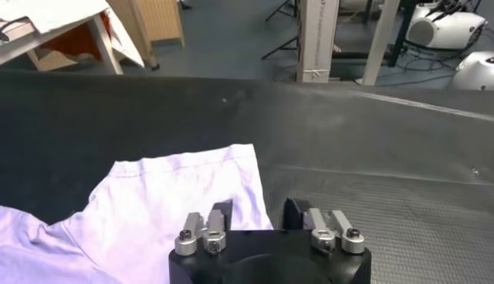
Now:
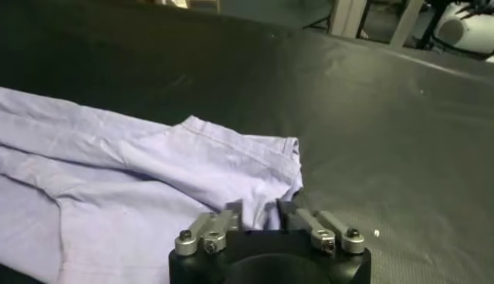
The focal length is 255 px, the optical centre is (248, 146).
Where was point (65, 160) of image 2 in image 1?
out of view
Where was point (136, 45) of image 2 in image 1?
[13, 155]
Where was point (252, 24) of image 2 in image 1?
[196, 86]
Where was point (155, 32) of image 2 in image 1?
[52, 124]
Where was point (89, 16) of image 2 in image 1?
out of view
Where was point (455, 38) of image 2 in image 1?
[427, 39]
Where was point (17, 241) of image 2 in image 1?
out of view
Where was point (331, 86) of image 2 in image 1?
[328, 191]
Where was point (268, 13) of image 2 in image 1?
[235, 42]
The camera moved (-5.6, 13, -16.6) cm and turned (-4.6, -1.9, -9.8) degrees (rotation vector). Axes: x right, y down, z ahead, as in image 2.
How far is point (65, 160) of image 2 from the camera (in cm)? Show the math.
Same point in image 1: out of view, so can't triangulate
Estimated depth ≈ 28.1 cm
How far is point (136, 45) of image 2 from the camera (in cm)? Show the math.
Same point in image 1: (13, 155)
Lens distortion: small
With the camera's turn undone = (13, 155) rotated by (4.6, 1.9, 9.8) degrees = (30, 96)
Parallax in x = 30 − 136 = -106 px
Pixels from centre = 30 − 248 = -218 px
Depth = (focal length × move right − pixels from centre × move ahead) / parallax = (255 × (-5.6) − (-218) × (-16.6)) / (-106) = (-1428 − 3618.8) / (-106) = -5046.8 / (-106) = 47.6 cm
